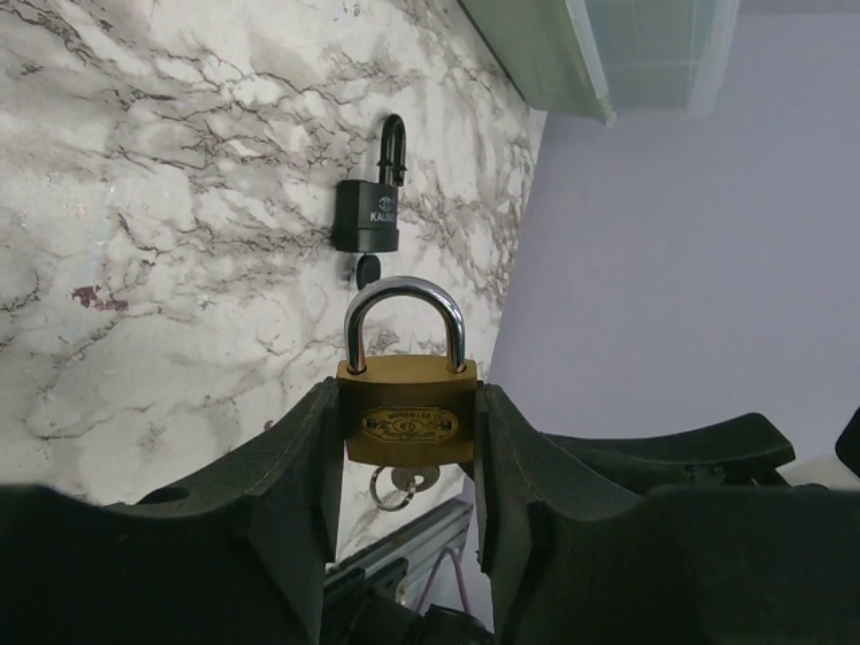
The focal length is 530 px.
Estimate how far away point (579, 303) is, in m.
0.750
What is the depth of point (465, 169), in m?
0.542
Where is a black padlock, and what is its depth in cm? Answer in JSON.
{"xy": [366, 204], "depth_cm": 35.4}
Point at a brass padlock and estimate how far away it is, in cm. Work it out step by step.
Location: (407, 406)
Endpoints: (337, 372), (476, 372)
Size in pixels = 476 - 337 = 139 px
Actual size ≈ 3.6 cm
Depth = focal length * actual size / size in pixels = 530 * 3.6 / 139 = 13.7 cm
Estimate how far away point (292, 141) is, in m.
0.311
